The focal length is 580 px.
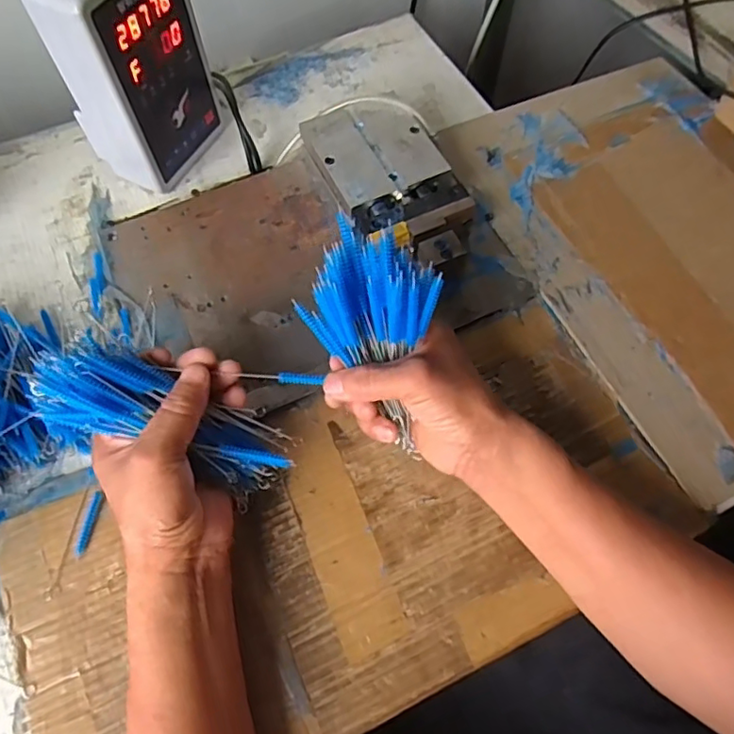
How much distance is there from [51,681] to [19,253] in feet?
1.18

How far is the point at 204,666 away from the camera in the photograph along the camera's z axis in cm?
32.6

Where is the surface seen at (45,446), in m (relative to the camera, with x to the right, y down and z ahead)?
(-0.236, 0.058, 0.422)

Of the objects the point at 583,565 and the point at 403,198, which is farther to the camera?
the point at 403,198

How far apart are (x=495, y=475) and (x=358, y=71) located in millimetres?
481

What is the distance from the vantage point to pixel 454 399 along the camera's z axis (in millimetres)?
353

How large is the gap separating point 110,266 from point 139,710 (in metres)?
0.34

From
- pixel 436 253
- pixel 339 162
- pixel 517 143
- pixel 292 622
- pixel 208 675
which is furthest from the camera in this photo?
pixel 517 143

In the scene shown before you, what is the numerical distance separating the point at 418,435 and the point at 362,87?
0.42 meters

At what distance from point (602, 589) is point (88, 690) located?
0.33 metres

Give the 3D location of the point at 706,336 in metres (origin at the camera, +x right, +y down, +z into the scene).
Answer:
(0.274, -0.025, 0.464)

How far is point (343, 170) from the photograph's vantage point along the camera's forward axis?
492 mm

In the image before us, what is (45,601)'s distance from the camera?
0.38m

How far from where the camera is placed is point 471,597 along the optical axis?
0.38 meters

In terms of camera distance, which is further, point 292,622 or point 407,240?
point 407,240

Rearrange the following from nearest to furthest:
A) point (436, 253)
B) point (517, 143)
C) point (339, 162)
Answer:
point (436, 253), point (339, 162), point (517, 143)

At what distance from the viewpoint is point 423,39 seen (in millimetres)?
659

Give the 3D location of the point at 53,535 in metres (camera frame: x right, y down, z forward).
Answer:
(-0.220, 0.118, 0.404)

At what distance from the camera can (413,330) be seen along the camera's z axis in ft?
1.21

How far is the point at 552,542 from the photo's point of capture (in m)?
0.36

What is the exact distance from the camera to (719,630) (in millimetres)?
317

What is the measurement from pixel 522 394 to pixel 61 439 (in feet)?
1.14
